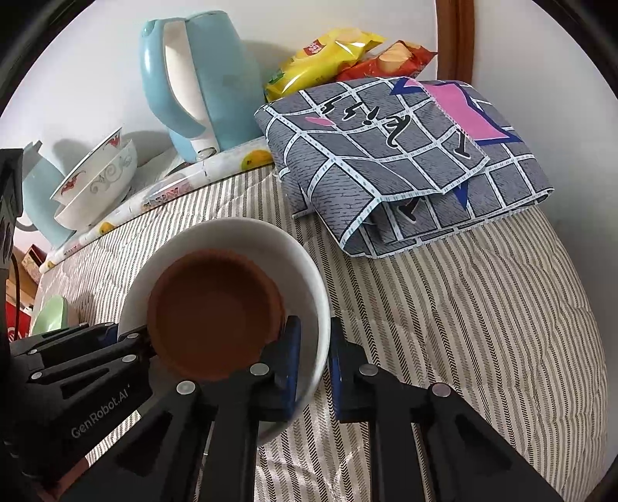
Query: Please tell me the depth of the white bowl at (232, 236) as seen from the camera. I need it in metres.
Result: 0.131 meters
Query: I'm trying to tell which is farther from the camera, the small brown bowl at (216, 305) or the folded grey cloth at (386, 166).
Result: the folded grey cloth
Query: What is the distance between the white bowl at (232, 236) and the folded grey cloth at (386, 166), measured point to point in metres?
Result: 0.116 meters
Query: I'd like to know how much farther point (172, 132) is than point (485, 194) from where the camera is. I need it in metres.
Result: 0.068 meters
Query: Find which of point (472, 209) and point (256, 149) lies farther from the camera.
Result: point (256, 149)
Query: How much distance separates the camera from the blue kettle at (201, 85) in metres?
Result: 0.184 meters
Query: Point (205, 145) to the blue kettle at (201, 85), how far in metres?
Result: 0.075 meters
